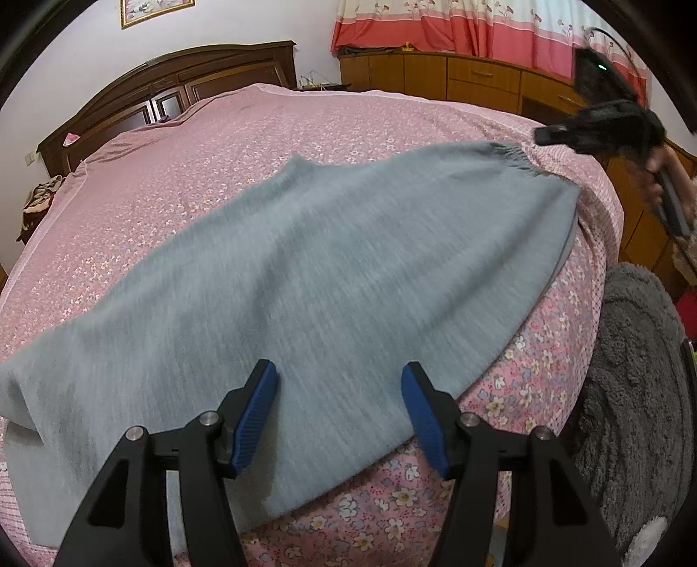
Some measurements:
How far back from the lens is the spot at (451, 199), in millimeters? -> approx. 199 millimeters
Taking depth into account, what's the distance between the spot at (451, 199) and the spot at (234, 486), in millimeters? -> approx. 242 millimeters
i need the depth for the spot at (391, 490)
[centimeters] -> approx. 9.6 centimeters
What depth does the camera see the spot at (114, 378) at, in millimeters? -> approx. 107 millimeters
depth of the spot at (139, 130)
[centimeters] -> approx. 103.0 centimeters
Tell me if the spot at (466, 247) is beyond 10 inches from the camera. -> no
